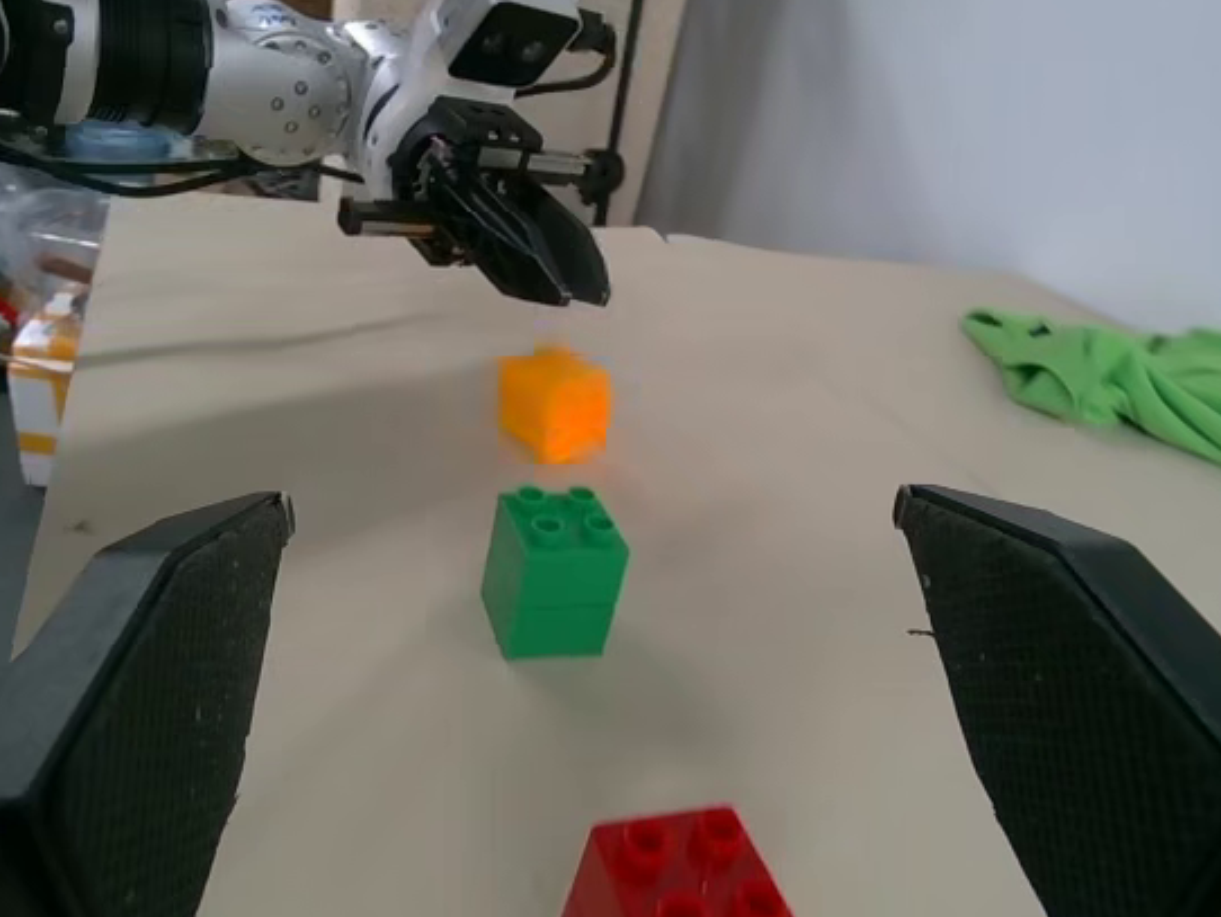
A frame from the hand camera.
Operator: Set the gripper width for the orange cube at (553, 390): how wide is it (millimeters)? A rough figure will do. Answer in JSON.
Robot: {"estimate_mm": 44}
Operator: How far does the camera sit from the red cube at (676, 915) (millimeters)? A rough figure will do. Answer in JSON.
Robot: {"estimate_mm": 152}
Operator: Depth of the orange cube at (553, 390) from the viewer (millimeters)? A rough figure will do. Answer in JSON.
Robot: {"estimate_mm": 350}
